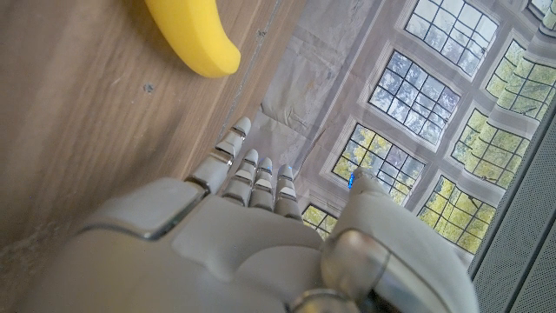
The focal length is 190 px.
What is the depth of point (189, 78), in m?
0.175
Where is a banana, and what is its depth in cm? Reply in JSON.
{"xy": [186, 17], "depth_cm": 10.0}
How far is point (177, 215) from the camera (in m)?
0.067
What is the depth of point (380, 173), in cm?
61.7
